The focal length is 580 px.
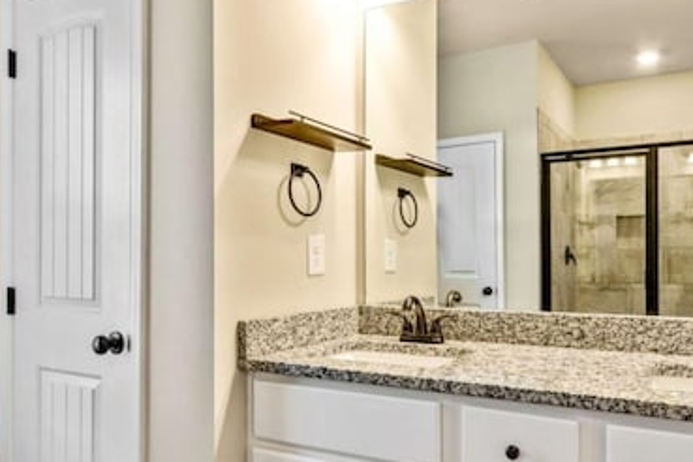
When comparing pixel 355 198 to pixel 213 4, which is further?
pixel 355 198

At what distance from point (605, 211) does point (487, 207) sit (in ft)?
1.29

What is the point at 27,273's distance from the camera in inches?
80.9

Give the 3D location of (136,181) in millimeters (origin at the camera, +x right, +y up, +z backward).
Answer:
(-578, 135, -1716)

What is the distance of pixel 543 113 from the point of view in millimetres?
1834

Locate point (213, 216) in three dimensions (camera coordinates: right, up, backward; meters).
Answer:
(-0.34, 0.03, -1.56)

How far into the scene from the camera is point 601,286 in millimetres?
1680

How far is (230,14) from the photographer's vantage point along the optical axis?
164 centimetres

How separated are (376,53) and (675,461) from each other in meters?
1.64

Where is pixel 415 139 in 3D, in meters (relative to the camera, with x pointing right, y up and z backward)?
(0.26, 0.33, -2.10)

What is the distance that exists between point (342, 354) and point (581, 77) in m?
1.13

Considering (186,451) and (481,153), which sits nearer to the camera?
(186,451)

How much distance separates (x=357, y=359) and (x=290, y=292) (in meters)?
0.30

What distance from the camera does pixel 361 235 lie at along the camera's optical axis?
6.89 ft

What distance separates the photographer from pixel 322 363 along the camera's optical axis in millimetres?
1521

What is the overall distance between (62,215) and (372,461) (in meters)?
1.25

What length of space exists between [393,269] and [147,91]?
38.3 inches

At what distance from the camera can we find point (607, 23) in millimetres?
1739

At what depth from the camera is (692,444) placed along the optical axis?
991 millimetres

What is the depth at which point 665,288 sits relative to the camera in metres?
1.58

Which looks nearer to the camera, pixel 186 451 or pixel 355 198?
pixel 186 451
